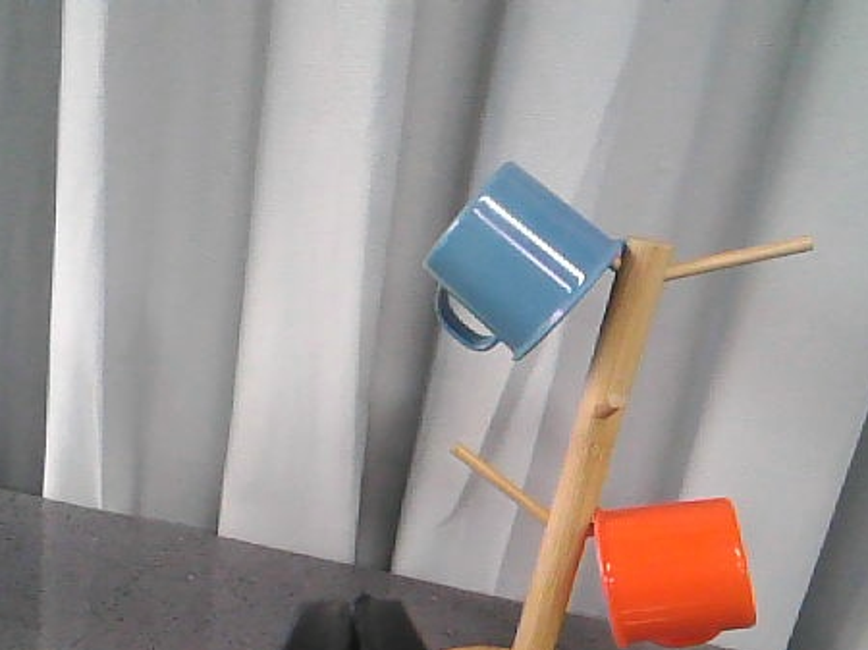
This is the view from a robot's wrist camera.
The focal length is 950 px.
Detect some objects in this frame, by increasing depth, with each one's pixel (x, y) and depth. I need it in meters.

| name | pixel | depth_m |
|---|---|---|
| blue mug | [517, 257] | 0.430 |
| red mug | [676, 573] | 0.469 |

